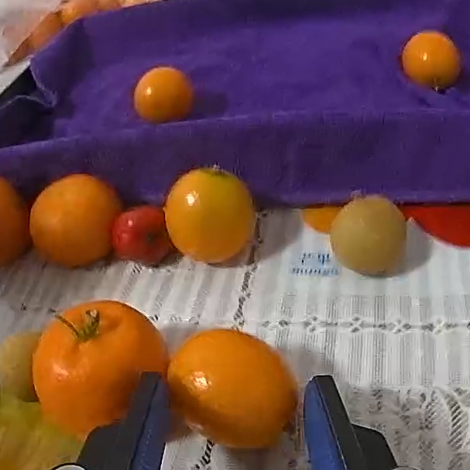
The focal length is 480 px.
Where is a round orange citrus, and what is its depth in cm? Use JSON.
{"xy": [231, 388], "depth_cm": 11.8}
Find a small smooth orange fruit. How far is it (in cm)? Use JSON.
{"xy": [429, 56], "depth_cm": 21.3}
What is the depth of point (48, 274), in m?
0.201
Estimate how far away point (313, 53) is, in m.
0.282
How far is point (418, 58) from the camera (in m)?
0.217
